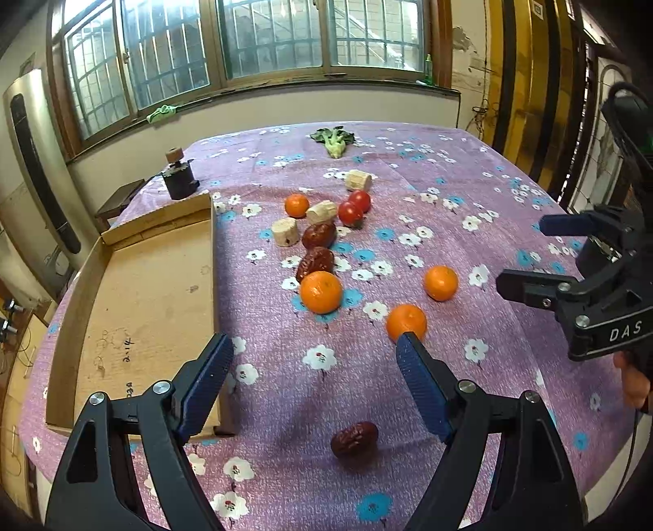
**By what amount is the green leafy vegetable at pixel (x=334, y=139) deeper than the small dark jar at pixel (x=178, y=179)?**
10.2 cm

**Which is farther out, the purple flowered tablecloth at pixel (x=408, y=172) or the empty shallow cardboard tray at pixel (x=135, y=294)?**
the purple flowered tablecloth

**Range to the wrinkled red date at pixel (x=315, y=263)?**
23.5 cm

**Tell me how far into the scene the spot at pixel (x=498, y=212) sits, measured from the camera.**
31.5 cm

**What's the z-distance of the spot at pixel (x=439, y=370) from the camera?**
8.1 cm

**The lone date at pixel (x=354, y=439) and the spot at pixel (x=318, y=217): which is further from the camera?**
the spot at pixel (x=318, y=217)

